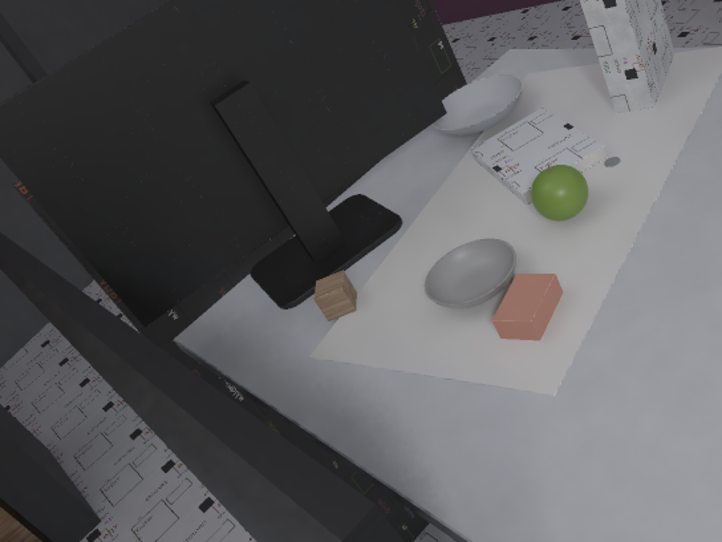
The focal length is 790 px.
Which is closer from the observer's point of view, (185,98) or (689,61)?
(185,98)

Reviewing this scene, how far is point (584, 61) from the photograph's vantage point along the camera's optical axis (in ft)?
4.228

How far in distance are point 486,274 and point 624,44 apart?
376mm

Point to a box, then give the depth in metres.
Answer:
(627, 19), 1.009 metres

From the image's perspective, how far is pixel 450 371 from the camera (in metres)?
0.856

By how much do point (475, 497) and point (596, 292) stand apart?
270 millimetres

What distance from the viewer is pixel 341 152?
45.36 inches

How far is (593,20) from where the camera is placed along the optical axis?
103.1cm

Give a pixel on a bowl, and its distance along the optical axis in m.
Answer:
[471, 274], 0.968 m

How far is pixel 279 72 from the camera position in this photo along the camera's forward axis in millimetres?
1075

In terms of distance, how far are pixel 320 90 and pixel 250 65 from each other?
0.346ft

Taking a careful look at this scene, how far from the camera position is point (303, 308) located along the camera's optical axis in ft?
3.613

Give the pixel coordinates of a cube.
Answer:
(336, 295)

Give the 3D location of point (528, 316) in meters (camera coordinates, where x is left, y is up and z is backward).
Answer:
(-0.177, -0.048, -0.818)

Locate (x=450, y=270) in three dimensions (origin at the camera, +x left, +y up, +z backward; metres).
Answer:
(-0.112, 0.001, -0.980)

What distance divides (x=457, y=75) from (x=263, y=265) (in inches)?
26.52

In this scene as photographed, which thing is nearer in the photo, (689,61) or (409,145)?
(689,61)

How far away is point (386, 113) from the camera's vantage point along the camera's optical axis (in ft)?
3.813

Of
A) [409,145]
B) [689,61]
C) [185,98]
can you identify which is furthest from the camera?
[409,145]

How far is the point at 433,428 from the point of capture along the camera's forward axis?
80.6 cm
